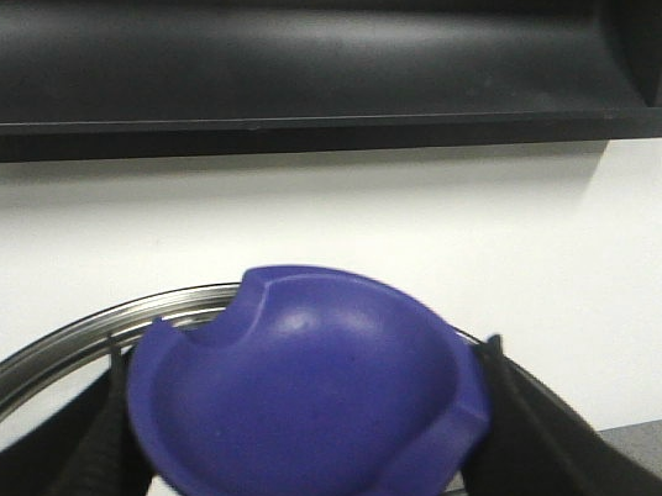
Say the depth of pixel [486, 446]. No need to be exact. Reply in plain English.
Close to 101 millimeters.
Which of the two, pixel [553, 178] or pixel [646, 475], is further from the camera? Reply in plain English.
Looks like pixel [553, 178].
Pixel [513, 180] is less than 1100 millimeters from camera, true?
yes
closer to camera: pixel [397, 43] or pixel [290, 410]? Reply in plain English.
That's pixel [290, 410].
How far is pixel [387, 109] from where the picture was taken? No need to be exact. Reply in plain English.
I'd estimate 391 millimeters.
